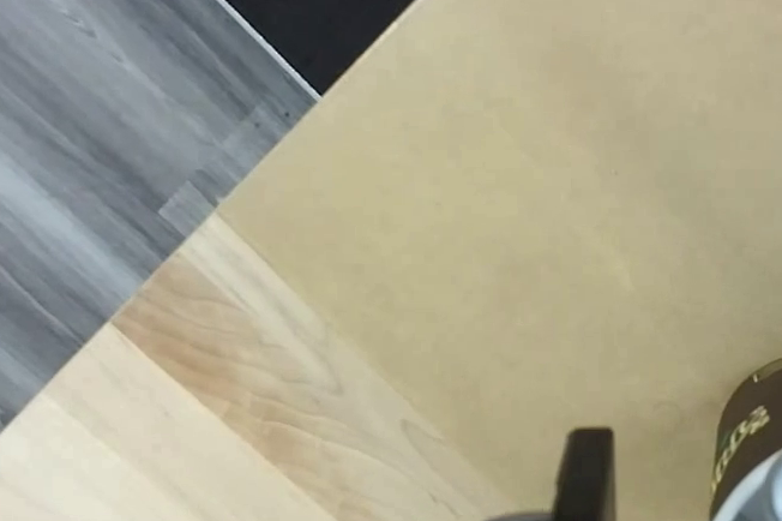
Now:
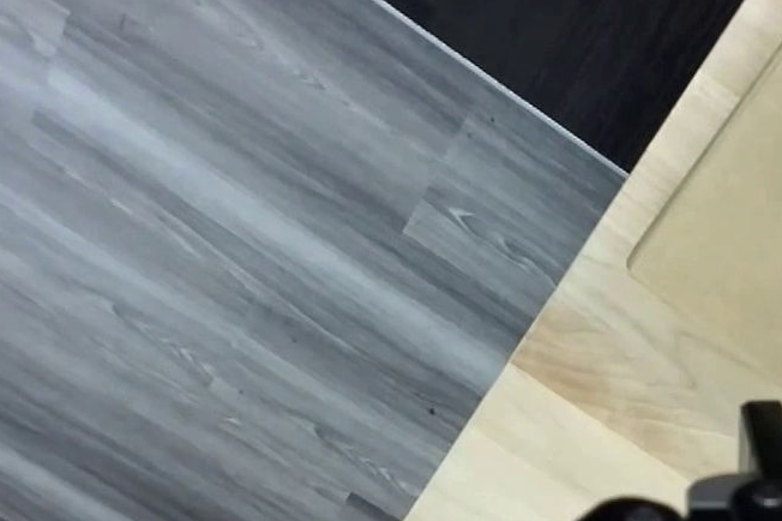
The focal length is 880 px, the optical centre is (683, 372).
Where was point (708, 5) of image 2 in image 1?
hidden
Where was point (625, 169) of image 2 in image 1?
hidden
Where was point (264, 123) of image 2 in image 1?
[13, 57]
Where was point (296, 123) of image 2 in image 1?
[53, 66]
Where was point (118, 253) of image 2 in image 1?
out of view
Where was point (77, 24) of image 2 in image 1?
out of view
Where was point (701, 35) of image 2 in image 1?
hidden
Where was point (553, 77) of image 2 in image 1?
hidden
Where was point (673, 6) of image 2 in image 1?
hidden
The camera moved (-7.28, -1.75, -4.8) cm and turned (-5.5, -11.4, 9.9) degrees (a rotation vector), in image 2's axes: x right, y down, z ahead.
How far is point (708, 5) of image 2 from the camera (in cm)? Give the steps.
In image 1: hidden, so can't triangulate
Estimated depth ≈ 116.8 cm
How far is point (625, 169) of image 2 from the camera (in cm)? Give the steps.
In image 1: hidden, so can't triangulate
Estimated depth ≈ 126.1 cm
